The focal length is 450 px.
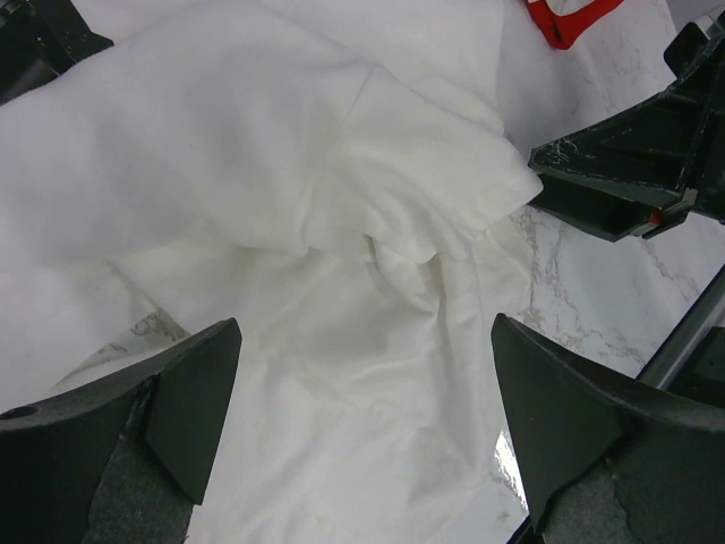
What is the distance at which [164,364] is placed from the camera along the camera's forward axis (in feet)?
0.33

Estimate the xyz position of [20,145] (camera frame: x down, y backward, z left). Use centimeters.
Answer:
(-5.2, -17.7, 14.0)

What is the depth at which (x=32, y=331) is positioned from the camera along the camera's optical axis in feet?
0.61

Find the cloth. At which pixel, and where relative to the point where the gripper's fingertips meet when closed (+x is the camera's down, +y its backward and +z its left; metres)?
[363,418], offset (0.066, -0.110, 0.002)

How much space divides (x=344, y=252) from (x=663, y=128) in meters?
0.20

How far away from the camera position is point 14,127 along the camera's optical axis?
0.17 m

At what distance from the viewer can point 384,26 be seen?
11.25 inches

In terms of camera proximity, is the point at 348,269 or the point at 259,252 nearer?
the point at 259,252

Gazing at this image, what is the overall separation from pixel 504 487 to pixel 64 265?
0.30 metres

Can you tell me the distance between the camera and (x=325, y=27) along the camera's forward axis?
0.27m

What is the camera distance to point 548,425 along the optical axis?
4.03 inches

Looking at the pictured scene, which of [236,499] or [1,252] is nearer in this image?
[1,252]

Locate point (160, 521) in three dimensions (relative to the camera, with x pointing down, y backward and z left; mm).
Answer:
(52, -93, 44)

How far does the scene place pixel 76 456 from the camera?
6.6 cm

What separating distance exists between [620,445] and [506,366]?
0.06 meters

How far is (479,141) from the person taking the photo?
257 mm

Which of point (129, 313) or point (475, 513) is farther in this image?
point (475, 513)

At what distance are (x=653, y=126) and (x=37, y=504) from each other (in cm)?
30.8
